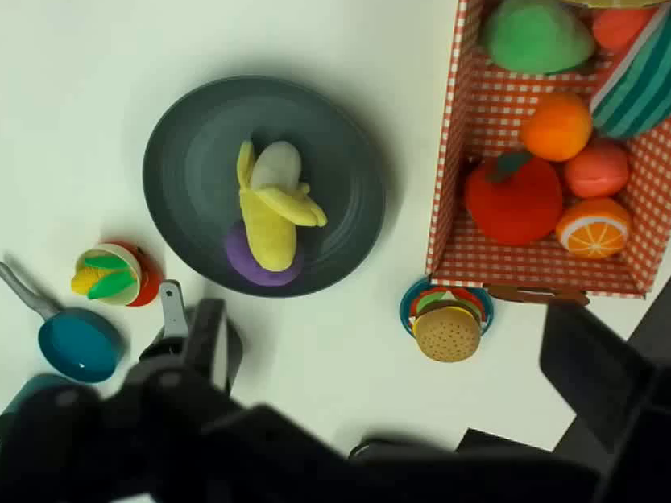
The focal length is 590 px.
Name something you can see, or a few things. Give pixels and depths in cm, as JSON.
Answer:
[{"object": "purple plushie", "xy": [249, 265], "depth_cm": 60.6}, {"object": "peeled banana plushie", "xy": [270, 221], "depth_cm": 55.7}, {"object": "box", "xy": [450, 124], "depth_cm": 47.7}, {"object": "gray plate", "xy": [193, 133], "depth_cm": 60.0}]

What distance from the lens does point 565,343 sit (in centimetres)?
15.4

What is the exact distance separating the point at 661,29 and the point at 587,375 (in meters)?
0.370

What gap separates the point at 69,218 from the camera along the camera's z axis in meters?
0.690

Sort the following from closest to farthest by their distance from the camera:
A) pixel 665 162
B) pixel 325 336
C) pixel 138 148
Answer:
pixel 665 162 → pixel 138 148 → pixel 325 336

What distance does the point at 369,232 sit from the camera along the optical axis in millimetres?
621

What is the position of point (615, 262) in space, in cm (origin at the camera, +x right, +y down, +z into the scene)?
(24.1, 1.0, 54.4)

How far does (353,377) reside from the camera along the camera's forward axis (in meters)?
0.778

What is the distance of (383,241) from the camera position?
65.9 cm

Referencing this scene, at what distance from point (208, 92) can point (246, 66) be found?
4.5 centimetres

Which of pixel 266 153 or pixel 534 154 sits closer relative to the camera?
pixel 534 154

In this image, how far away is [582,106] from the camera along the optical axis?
1.687ft

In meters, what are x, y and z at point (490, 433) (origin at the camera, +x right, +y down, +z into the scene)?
(0.199, 0.236, 0.799)

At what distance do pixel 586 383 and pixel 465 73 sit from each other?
15.36 inches

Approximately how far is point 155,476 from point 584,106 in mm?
496

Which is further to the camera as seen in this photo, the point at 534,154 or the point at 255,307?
the point at 255,307

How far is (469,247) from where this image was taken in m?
0.562

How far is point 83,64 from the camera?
582 millimetres
